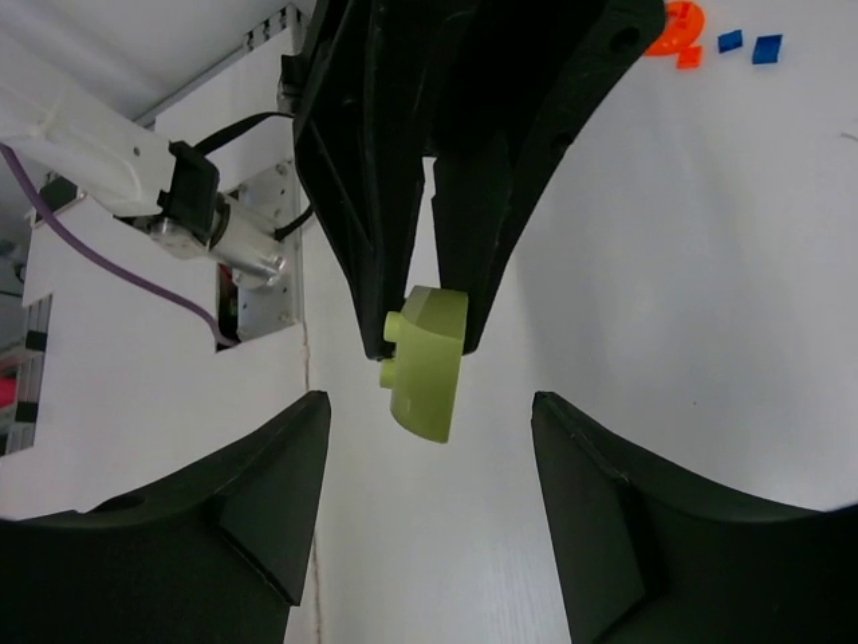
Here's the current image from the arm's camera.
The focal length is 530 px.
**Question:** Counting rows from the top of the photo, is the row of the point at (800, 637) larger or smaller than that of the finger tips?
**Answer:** The row number is larger for the point at (800, 637).

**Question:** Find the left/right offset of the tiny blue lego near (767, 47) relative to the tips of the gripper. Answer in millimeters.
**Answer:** I'd say 237 millimeters to the right.

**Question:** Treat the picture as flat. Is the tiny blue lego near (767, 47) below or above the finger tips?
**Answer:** The tiny blue lego near (767, 47) appears above the finger tips in the picture.

